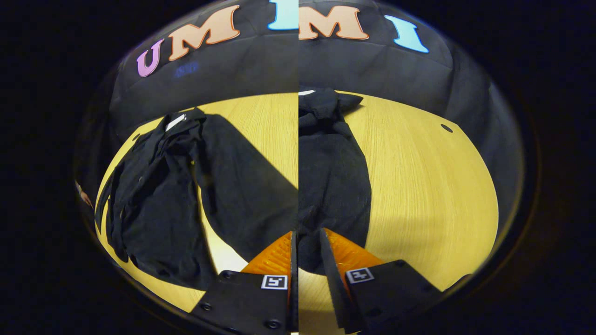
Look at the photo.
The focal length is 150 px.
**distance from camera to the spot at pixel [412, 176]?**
9.0 inches

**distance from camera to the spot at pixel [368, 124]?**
12.8 inches

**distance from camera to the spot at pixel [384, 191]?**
8.7 inches

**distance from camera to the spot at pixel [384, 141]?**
11.2 inches

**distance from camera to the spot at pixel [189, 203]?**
9.3 inches

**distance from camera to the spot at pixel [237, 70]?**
18.3 inches

